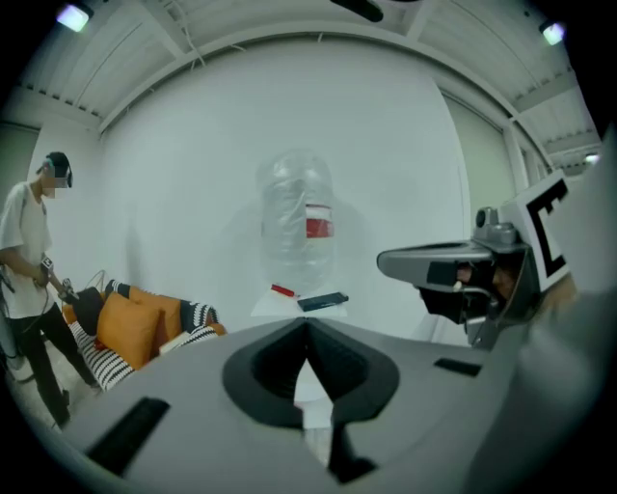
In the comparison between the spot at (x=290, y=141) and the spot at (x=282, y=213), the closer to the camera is the spot at (x=282, y=213).
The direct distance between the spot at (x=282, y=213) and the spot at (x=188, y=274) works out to 802 mm.
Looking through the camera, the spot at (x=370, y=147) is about 650 mm away.
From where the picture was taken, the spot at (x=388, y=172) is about 658 mm away.
